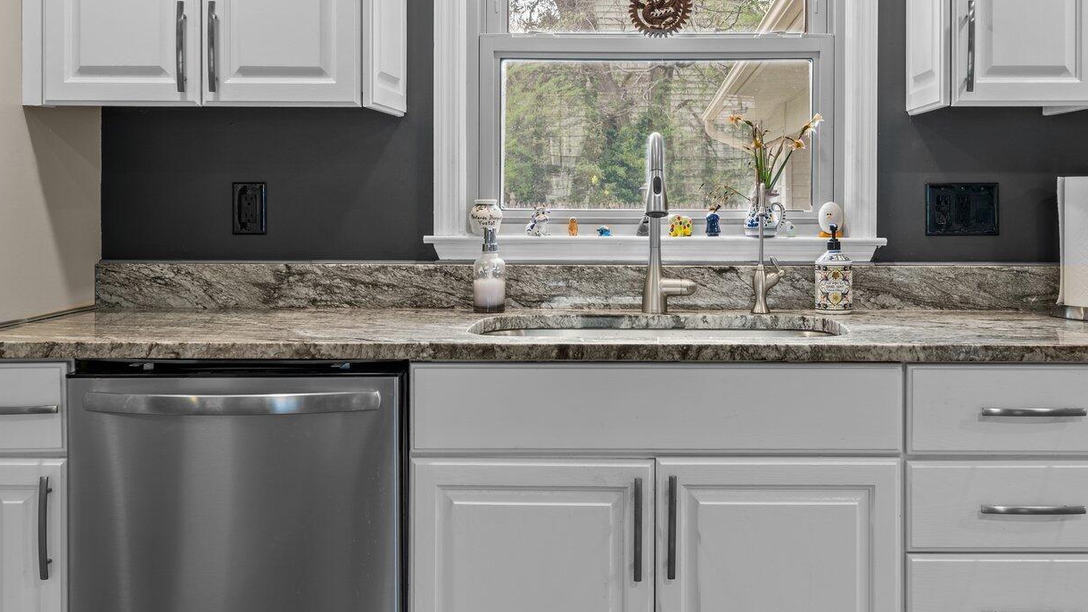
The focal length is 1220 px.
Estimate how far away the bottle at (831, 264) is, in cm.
270.0
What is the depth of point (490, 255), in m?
2.66
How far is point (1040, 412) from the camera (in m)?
2.16
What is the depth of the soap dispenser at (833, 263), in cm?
270.0
